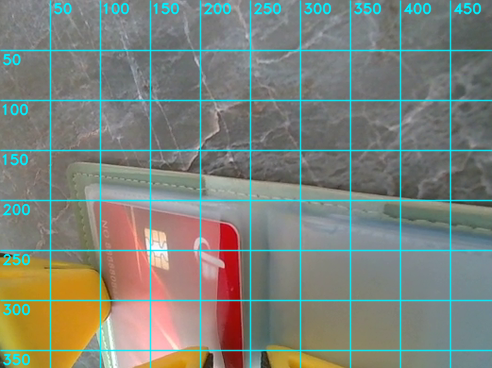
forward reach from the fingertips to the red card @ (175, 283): 0.016 m
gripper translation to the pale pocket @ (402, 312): Right 0.032 m, up 0.025 m and back 0.011 m
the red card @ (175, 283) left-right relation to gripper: Left
